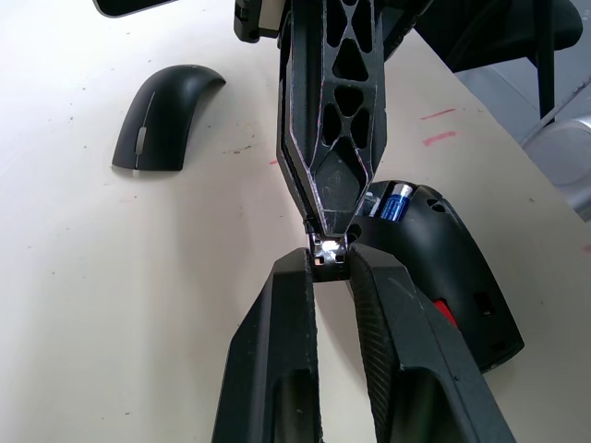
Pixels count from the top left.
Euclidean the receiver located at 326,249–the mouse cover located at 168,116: 189 millimeters
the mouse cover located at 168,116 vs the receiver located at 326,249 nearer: the receiver
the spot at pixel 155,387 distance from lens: 168 millimeters
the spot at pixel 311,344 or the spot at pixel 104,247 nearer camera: the spot at pixel 311,344
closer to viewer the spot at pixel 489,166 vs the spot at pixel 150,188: the spot at pixel 489,166
